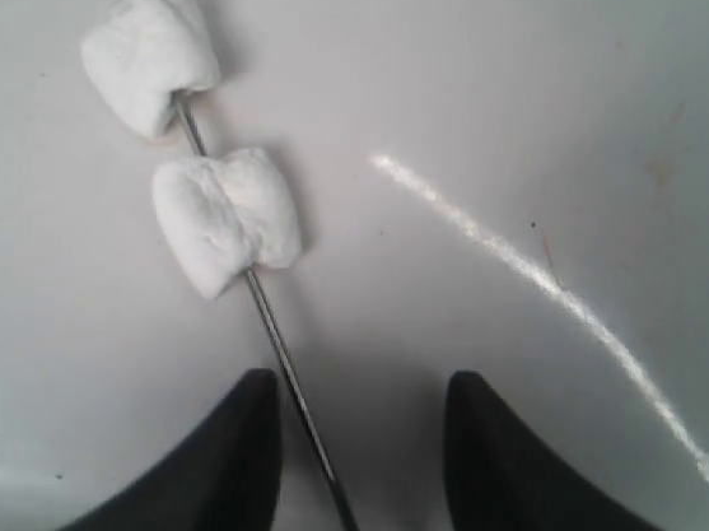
Estimate the distance from the camera to pixel (668,49). In centimetres, please. Format: JSON
=> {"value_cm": 14.6}
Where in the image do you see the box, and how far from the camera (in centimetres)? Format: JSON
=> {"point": null, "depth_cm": null}
Find a skewer. Give the pixel, then the depth in centimetres. Format: JSON
=> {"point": [287, 359], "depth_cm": 12.6}
Please tell me the depth of pixel (666,254) as seen from the camera. In centimetres, please. Format: JSON
=> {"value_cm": 13.7}
